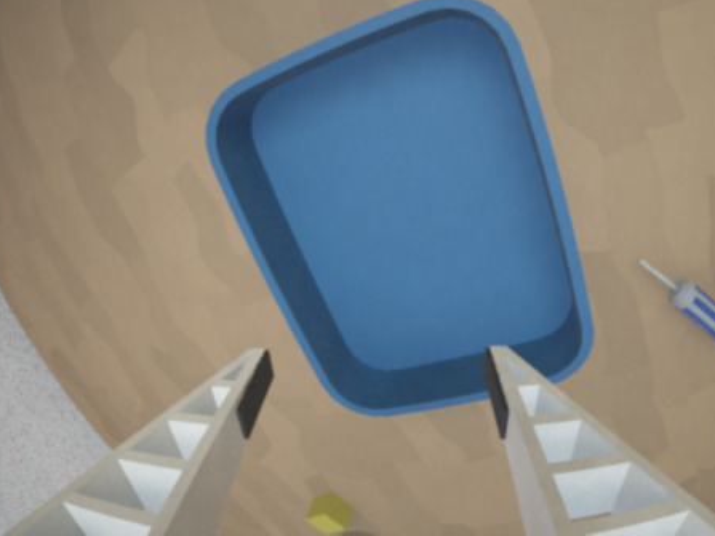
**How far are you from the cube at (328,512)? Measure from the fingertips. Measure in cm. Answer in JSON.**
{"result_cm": 30.6}

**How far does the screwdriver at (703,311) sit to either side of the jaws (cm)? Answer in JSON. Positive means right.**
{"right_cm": 18.6}

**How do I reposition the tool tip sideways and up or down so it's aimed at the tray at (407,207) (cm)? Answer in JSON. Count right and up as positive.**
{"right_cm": 1.0, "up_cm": 1.4}

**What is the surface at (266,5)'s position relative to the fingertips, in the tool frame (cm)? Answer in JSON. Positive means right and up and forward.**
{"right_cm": -6.8, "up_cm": 13.0, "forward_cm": 13.8}

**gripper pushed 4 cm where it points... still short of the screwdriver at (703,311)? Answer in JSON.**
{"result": true}

